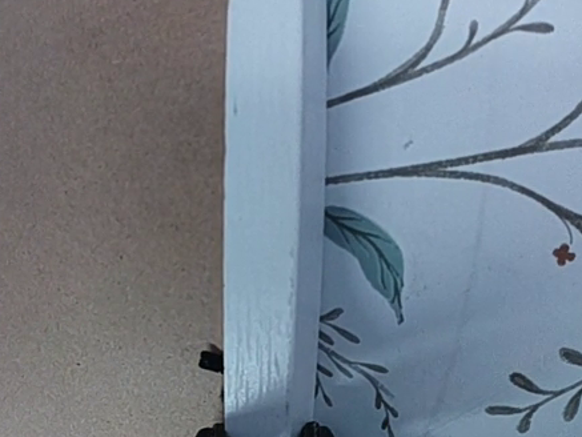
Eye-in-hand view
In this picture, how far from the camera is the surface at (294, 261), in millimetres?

Around 79 millimetres.

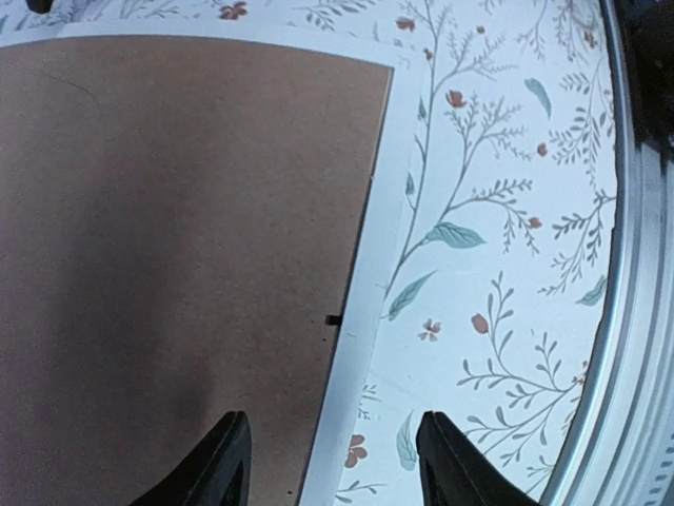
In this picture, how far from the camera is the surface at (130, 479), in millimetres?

Around 136 millimetres.

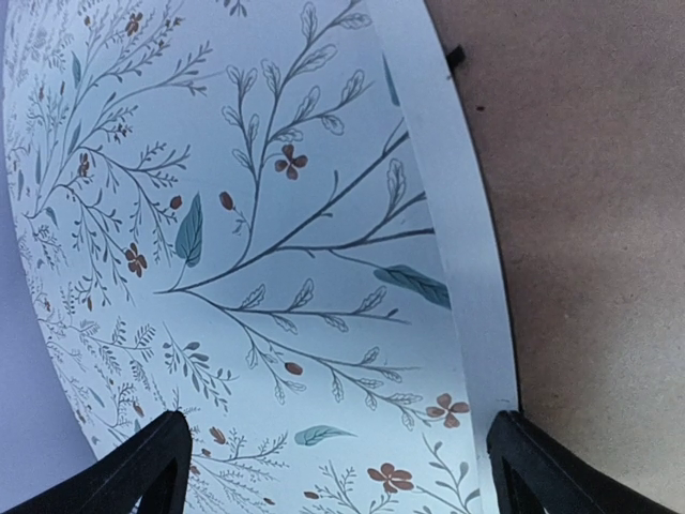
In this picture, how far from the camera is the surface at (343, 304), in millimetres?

Around 125 millimetres.

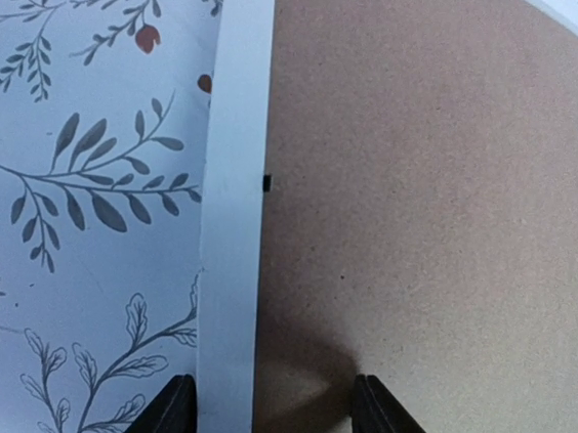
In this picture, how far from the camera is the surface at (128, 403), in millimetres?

Around 89 millimetres.

